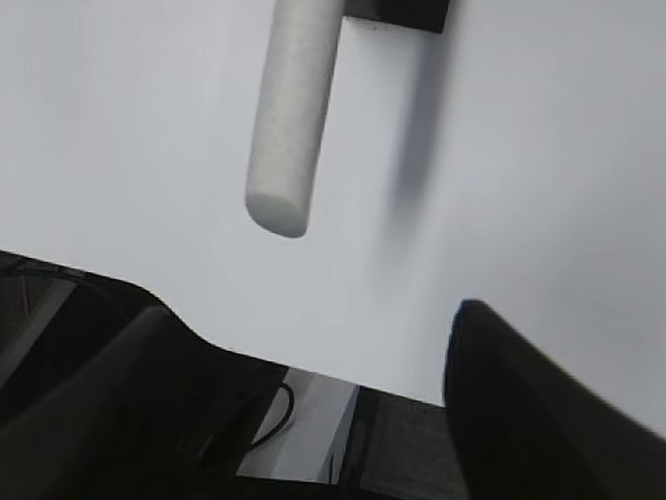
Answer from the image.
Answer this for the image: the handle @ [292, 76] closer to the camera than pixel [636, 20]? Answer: Yes
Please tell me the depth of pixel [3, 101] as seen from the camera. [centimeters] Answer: 34.1 centimeters
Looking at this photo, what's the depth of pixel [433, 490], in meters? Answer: 1.070 meters
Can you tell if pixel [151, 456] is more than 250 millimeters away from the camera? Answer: No
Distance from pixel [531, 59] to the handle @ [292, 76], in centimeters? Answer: 17.1 centimeters
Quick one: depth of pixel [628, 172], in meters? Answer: 0.310 meters
